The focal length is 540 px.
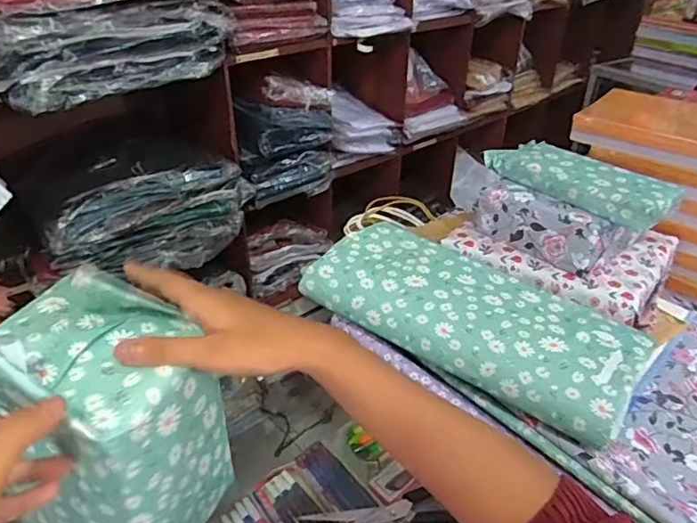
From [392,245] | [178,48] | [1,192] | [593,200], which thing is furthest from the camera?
[178,48]

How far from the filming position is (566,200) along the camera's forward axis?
569mm

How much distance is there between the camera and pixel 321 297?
569 millimetres

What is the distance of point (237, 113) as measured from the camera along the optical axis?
1100 millimetres

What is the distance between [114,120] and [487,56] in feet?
3.441

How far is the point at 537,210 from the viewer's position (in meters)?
0.570

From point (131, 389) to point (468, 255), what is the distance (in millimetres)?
403

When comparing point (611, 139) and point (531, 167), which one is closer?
point (531, 167)

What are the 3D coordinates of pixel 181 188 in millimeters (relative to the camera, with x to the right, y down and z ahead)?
(-314, -137, 1019)

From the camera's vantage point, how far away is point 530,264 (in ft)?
1.933

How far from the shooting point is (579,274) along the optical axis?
1.832ft

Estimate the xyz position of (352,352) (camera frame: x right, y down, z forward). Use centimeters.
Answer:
(0.3, 5.8, 34.6)

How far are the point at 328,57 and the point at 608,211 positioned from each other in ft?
2.600

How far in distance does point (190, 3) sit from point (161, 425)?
749 mm

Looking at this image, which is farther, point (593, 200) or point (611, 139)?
point (611, 139)

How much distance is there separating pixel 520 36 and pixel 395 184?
1.888ft

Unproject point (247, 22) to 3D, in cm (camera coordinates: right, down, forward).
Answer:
(-19.1, -45.6, 103.4)

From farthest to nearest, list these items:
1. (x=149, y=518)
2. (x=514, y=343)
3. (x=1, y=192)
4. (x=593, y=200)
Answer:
(x=1, y=192) → (x=593, y=200) → (x=514, y=343) → (x=149, y=518)

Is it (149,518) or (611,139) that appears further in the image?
(611,139)

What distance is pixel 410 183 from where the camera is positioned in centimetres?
164.1

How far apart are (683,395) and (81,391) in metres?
0.535

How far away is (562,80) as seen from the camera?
6.126ft

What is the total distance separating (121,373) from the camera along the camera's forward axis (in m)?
0.325
